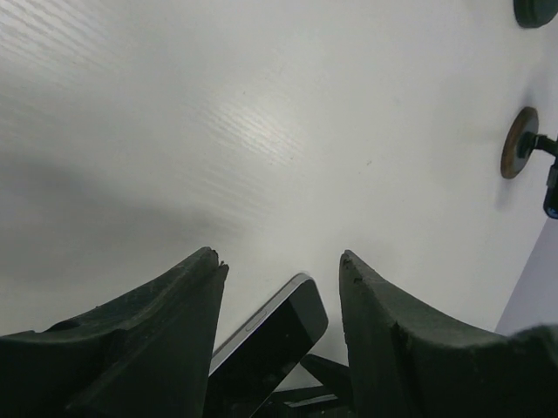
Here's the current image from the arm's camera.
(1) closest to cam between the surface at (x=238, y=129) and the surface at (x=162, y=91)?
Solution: The surface at (x=162, y=91).
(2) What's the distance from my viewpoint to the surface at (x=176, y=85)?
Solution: 16.8 cm.
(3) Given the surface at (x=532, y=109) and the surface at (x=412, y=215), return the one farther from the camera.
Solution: The surface at (x=532, y=109).
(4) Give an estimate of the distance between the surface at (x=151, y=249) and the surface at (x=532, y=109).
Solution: 49.1 cm.
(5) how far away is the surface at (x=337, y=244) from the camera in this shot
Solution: 28.7 cm.
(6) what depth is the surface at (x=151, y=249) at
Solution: 18.6 cm.
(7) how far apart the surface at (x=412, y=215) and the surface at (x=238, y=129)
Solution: 22.1 cm.
